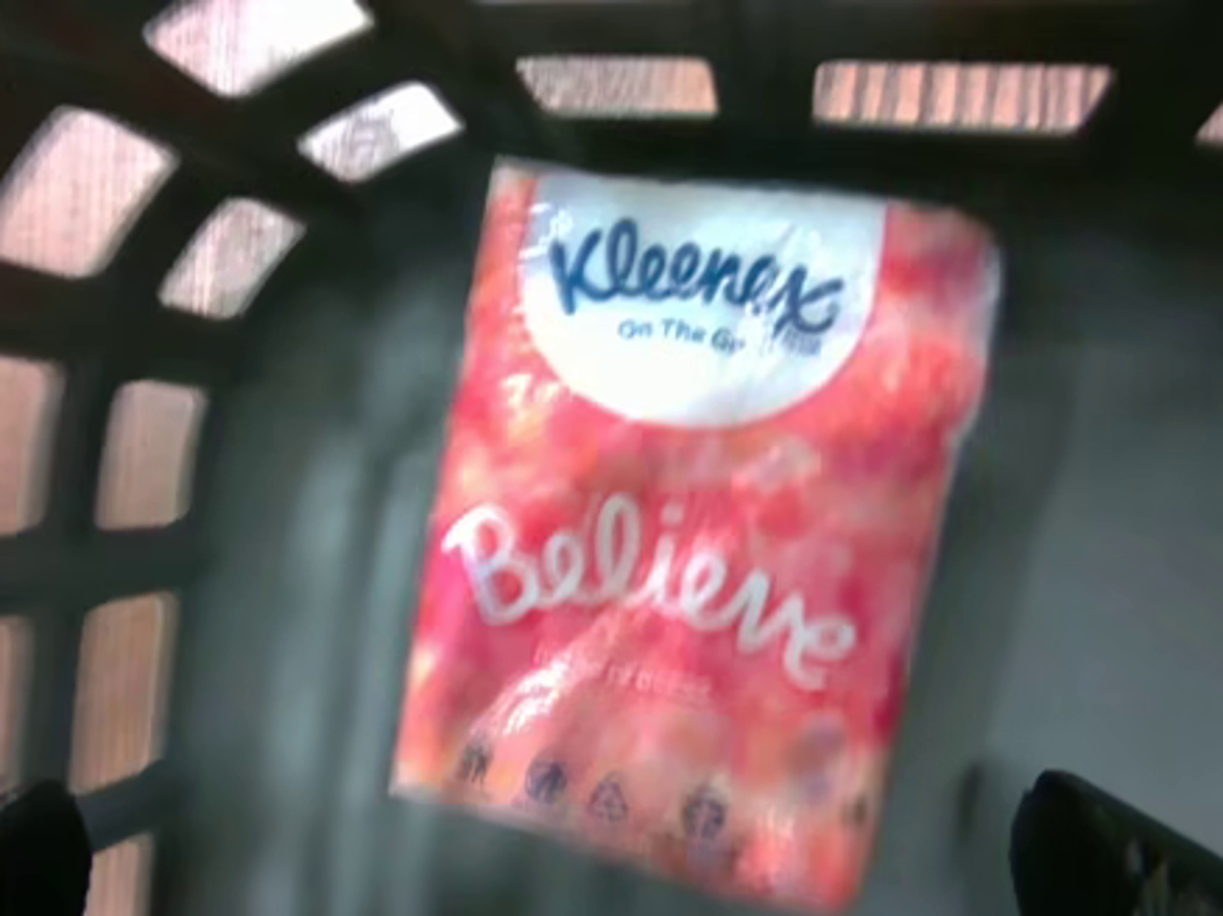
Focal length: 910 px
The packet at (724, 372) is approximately 5.5 centimeters in width.
